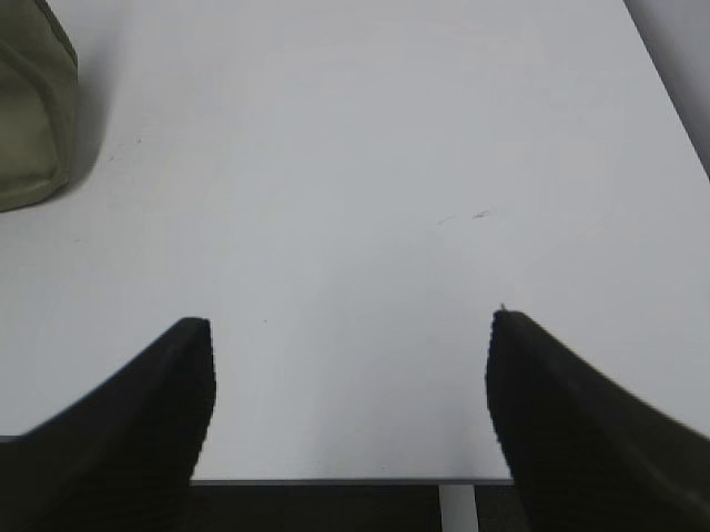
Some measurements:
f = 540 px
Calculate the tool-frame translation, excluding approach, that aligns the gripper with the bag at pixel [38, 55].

0.193 m to the left / 0.039 m up

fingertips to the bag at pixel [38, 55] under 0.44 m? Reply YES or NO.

YES

